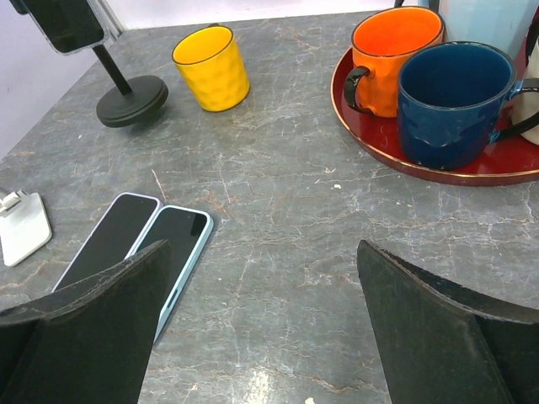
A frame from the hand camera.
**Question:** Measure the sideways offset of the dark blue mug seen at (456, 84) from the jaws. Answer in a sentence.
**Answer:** The TCP must translate sideways to align with the dark blue mug seen at (456, 84), by 18.6cm right.

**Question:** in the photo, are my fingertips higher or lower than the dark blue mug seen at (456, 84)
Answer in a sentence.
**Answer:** In the photo, the fingertips appear lower than the dark blue mug seen at (456, 84).

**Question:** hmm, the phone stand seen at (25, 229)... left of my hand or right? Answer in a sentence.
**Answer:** Horizontally, the phone stand seen at (25, 229) is offset from the gripper to the left.

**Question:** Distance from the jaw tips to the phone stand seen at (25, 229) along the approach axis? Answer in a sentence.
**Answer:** The approach-axis offset between the TCP and the phone stand seen at (25, 229) is 18.2cm.

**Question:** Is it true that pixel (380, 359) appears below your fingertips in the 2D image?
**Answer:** Yes.

